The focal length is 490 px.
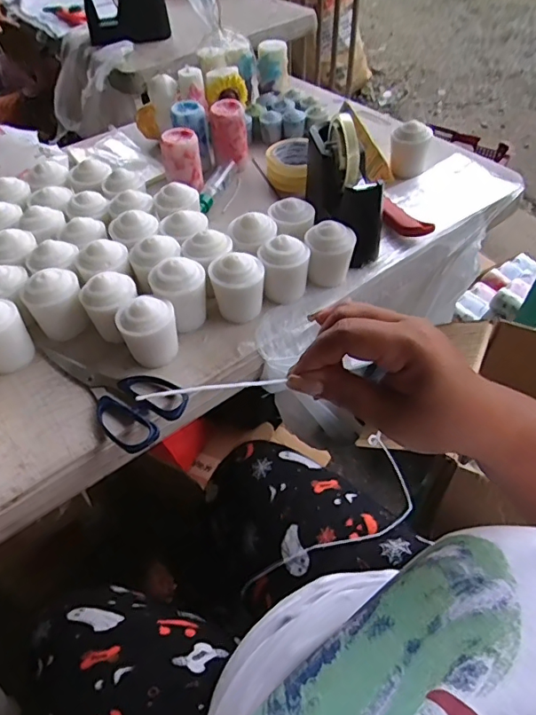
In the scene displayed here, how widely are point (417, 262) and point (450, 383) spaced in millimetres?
434

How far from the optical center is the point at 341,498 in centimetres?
55.7

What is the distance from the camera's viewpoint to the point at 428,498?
1.988 ft

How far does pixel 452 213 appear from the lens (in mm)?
756

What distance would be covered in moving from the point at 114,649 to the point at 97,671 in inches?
0.91

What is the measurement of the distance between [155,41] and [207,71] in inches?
20.41

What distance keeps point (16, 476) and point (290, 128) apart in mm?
678

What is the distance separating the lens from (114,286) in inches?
19.80

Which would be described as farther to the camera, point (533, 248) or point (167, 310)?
point (533, 248)

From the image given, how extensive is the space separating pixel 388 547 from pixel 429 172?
576 millimetres

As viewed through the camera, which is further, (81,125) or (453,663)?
(81,125)

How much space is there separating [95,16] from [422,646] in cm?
141.9

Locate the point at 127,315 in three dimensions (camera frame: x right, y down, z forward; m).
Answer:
(-0.136, -0.041, 0.478)

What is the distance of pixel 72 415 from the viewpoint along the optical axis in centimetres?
47.9

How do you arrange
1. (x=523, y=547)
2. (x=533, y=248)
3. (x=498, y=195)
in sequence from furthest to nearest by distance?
(x=533, y=248)
(x=498, y=195)
(x=523, y=547)

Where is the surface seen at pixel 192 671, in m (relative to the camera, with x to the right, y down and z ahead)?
(-0.072, 0.297, 0.467)

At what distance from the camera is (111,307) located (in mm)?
501

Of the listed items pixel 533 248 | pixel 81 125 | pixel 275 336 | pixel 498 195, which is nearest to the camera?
pixel 275 336

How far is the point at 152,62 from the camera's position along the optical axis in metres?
1.142

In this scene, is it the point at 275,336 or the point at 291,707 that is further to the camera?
the point at 275,336

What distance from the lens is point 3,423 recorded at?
0.477 meters

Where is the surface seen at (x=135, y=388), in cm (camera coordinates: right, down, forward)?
(-13.3, 3.2, 49.5)

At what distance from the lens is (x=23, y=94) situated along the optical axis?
1327 mm
